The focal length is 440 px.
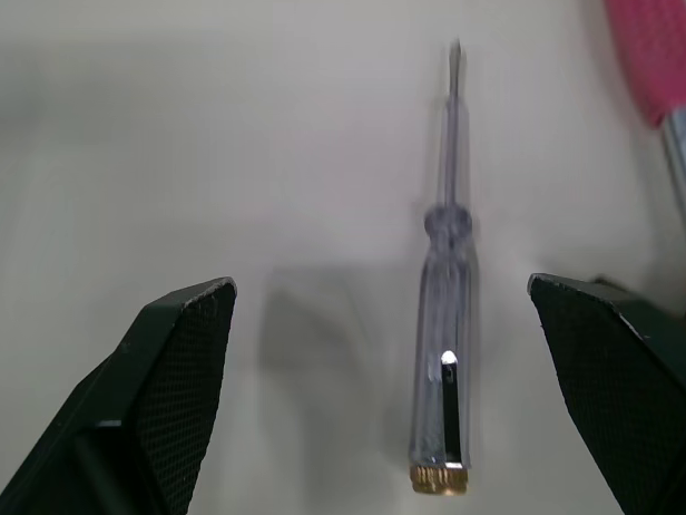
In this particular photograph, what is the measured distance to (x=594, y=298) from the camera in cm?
7.5

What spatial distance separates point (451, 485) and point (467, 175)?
0.085 metres

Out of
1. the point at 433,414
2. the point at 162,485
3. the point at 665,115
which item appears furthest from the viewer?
the point at 665,115

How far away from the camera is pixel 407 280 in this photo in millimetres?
121

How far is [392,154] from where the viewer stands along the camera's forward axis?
0.136m

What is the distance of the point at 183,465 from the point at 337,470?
0.048m

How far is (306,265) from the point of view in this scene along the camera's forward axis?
12.4cm

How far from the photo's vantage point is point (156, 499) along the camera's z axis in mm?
62

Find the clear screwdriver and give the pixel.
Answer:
(443, 322)

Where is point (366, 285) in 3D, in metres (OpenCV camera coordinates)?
(0.007, 0.008, 0.121)

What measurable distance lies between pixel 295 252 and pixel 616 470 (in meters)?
0.088

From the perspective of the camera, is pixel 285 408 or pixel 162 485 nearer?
pixel 162 485

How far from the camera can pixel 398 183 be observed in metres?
0.132

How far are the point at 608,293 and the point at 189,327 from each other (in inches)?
2.90

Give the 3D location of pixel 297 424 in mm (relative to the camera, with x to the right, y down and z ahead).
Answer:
(-11, 41, 109)

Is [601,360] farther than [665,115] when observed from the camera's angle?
No

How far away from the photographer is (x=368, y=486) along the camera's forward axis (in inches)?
4.14

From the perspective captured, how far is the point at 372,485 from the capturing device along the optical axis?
0.345 feet
